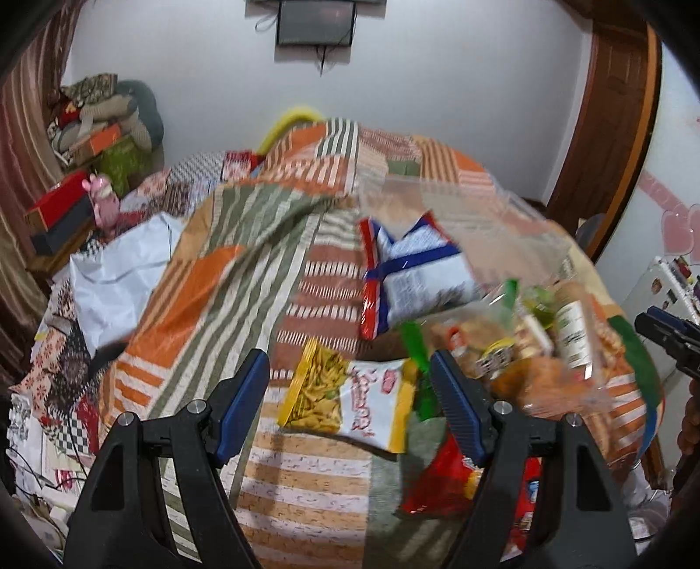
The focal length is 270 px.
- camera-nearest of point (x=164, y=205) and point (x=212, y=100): point (x=164, y=205)
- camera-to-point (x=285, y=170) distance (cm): 57
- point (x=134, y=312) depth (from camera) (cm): 40
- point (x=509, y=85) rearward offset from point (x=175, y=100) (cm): 18
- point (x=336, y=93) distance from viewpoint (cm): 126
